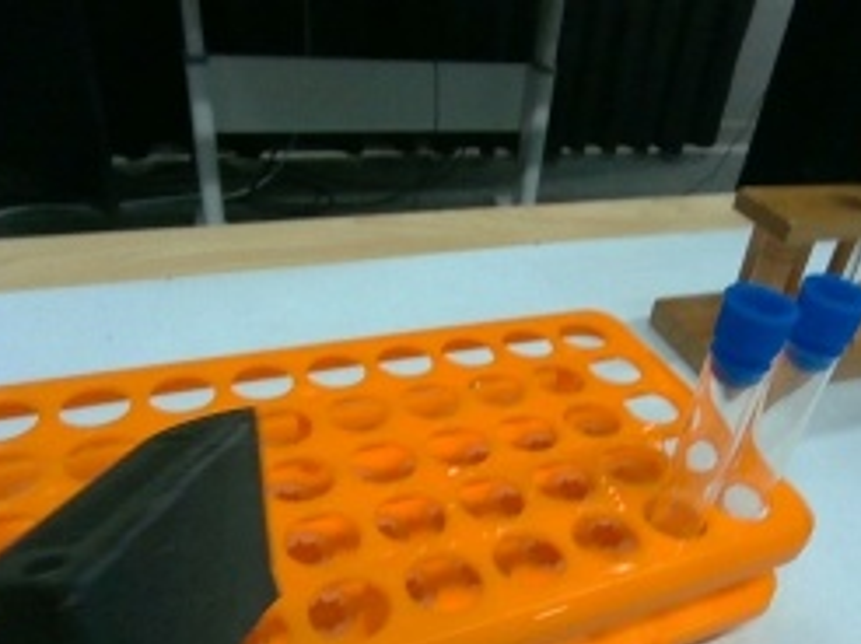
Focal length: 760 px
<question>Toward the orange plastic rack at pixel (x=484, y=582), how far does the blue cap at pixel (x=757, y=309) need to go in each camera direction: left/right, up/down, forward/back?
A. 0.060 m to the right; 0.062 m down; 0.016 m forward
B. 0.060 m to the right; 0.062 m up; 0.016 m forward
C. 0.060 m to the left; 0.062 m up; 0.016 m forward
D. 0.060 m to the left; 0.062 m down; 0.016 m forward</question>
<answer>D</answer>
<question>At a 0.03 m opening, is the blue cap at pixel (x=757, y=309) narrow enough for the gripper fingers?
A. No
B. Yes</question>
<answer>B</answer>
